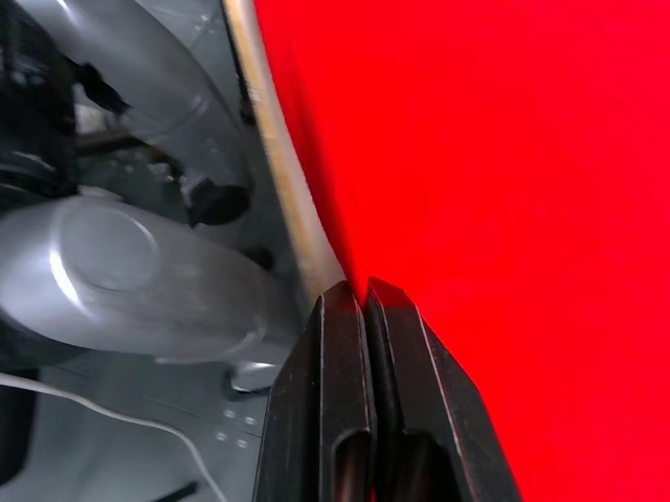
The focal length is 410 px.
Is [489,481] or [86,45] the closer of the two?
[489,481]

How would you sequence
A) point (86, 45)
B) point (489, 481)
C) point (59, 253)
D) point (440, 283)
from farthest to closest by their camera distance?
point (86, 45)
point (59, 253)
point (440, 283)
point (489, 481)

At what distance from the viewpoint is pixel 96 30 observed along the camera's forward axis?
342 millimetres

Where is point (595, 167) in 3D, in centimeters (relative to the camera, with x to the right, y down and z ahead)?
(8.6, -2.7, 13.3)

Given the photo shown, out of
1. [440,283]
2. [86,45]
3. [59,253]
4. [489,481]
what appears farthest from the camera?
[86,45]

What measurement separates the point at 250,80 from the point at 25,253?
0.668ft

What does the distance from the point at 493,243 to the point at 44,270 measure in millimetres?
245

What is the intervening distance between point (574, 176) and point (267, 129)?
0.099m

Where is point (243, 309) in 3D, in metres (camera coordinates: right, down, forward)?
(-0.077, 0.051, 0.351)

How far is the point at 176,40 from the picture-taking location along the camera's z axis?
0.438 meters

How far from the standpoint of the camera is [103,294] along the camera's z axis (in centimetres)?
24.9

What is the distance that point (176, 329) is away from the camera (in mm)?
295

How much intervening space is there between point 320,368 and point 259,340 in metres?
0.334

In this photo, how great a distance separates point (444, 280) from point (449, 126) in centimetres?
5.4

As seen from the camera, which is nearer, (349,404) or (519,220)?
(349,404)

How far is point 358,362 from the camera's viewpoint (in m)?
0.067

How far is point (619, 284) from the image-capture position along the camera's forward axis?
4.66 inches

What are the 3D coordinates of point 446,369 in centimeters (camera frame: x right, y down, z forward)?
(1.9, 2.0, 6.7)

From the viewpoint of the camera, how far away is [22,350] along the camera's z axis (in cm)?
26.5

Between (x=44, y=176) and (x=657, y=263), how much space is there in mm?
346

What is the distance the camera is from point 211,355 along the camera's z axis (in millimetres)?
351

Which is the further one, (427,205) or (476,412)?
(427,205)

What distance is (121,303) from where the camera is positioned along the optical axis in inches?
10.14
